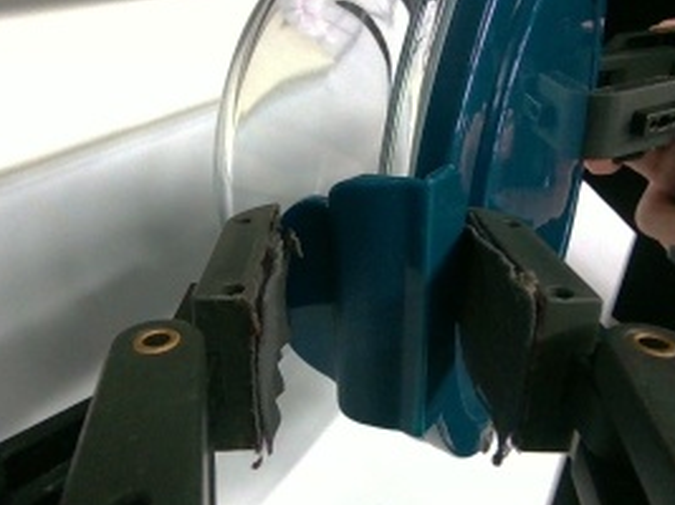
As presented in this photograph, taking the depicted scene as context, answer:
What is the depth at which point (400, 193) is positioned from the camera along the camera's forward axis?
9.0cm

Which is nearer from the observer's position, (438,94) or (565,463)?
(438,94)

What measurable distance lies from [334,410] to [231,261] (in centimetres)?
17.3

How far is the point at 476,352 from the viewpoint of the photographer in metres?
0.097

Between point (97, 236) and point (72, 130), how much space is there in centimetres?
4.9

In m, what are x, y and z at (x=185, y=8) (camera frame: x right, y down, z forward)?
(-0.092, -0.148, 0.323)

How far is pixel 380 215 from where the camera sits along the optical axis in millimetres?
92

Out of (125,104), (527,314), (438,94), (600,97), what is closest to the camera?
(527,314)

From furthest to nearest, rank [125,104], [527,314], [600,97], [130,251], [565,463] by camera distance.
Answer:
[565,463]
[125,104]
[130,251]
[600,97]
[527,314]

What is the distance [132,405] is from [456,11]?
0.280ft

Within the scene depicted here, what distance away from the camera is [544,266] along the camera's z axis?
8.2 cm

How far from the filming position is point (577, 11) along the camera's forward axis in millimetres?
170

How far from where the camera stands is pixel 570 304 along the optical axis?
0.073 meters

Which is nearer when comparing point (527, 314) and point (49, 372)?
point (527, 314)

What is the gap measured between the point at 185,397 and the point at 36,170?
0.675 ft

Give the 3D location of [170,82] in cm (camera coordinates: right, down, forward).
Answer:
(-8.7, -8.9, 28.1)

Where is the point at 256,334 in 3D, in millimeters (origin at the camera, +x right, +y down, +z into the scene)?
(-11, 11, 77)

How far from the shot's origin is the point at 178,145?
28.0 cm

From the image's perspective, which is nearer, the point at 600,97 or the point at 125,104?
the point at 600,97

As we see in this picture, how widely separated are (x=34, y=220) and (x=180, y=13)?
16.6 centimetres

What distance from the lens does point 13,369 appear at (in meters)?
0.185

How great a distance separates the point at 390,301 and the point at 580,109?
0.124 meters

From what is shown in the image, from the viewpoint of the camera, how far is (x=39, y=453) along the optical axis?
2.53 inches
